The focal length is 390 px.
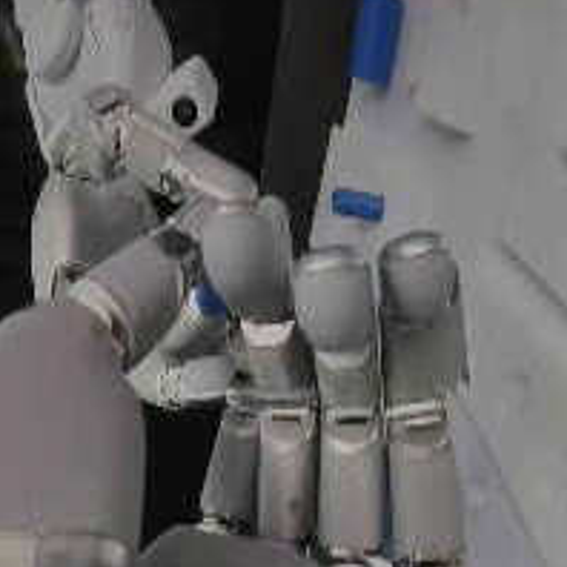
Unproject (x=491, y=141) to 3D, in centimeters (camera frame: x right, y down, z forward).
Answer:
(11.3, -6.0, 19.3)

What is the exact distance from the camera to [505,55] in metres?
0.180

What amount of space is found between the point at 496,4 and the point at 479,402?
0.541 feet

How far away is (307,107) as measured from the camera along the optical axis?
50.7 cm

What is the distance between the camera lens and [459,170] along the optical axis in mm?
220

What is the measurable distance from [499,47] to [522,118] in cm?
3.6

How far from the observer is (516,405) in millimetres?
160

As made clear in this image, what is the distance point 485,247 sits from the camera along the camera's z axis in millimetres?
196

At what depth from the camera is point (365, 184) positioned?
0.319 metres

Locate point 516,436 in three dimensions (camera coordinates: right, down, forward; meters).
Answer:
(0.107, 0.052, 0.157)

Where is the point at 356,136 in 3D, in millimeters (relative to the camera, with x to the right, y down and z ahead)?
(68, -106, 346)

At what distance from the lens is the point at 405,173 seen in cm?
27.3

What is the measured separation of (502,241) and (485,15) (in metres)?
0.099

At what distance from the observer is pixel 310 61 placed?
19.67 inches

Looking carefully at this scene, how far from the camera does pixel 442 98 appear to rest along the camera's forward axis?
0.699 ft
